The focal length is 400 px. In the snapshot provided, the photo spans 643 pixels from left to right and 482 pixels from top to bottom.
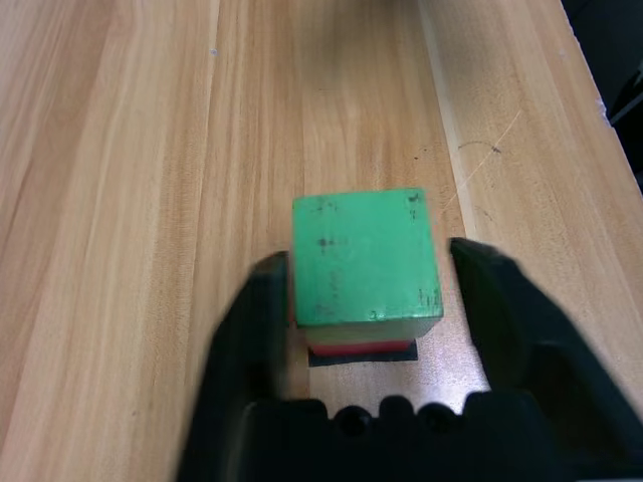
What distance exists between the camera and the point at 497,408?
0.061 meters

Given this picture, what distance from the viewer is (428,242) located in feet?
0.396

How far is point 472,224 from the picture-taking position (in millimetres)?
204

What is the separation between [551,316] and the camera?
0.278ft

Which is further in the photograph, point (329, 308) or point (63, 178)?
point (63, 178)

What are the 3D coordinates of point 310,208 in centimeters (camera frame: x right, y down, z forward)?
(-0.3, -1.1, 12.7)

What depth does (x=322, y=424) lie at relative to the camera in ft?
0.202

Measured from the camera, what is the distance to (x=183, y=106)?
0.247 metres

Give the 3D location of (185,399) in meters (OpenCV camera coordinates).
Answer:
(-0.062, 0.072, 0.180)

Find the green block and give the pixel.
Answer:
(364, 257)

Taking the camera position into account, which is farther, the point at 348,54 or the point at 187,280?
the point at 348,54

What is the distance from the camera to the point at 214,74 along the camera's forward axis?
256mm

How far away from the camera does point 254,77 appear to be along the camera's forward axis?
0.830 feet

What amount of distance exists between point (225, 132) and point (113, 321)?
123 mm

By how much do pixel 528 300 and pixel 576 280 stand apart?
124 mm

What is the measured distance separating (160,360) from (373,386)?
0.101 metres

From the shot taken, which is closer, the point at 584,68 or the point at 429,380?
the point at 429,380

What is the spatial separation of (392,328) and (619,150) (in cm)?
18.3
